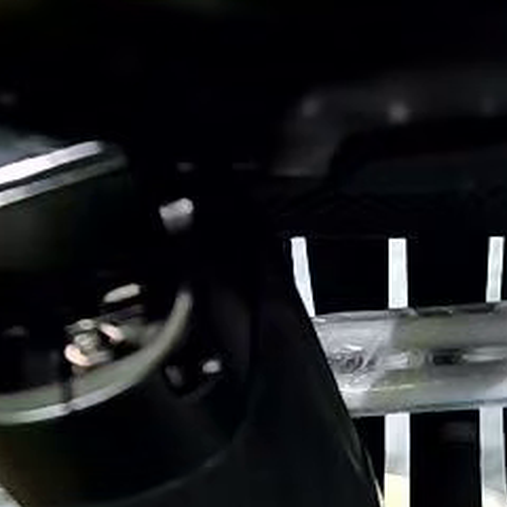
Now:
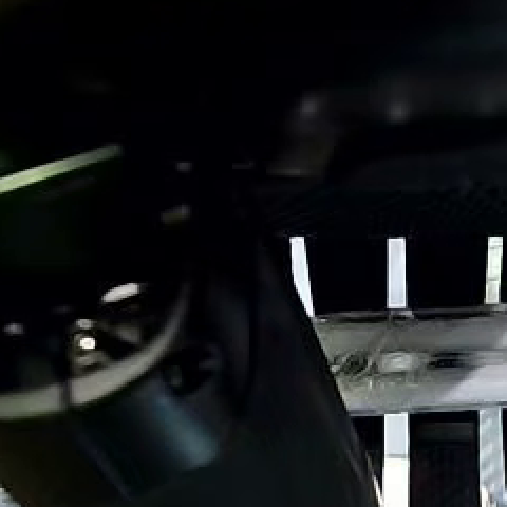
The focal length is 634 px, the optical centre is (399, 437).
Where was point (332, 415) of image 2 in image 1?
on the gripper
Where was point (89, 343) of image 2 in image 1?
on the gripper
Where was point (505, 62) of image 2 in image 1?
on the gripper
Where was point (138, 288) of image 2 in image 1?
on the gripper
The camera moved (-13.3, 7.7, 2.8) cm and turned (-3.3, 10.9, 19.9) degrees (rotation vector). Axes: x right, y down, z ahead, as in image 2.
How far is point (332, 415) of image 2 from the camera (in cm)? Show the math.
Same point in image 1: it moves with the camera, so can't triangulate
Depth ≈ 6.3 cm
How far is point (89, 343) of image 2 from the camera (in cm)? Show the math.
Same point in image 1: it moves with the camera, so can't triangulate
Depth ≈ 4.5 cm
